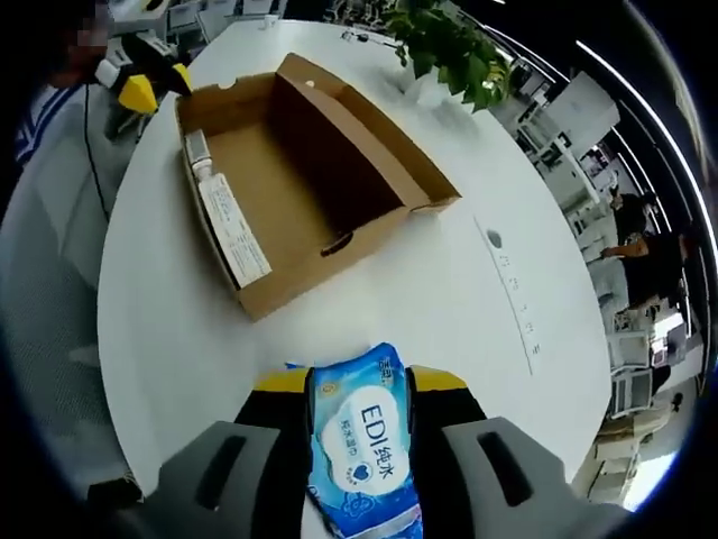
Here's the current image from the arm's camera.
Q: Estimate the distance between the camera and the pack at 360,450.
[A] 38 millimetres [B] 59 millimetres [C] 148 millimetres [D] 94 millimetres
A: C
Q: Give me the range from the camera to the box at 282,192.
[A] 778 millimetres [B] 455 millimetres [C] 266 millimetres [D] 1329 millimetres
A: C
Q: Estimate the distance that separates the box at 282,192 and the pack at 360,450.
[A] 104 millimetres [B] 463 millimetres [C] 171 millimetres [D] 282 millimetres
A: D
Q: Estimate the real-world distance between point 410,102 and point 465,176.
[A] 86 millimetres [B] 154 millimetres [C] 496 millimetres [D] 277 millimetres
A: D
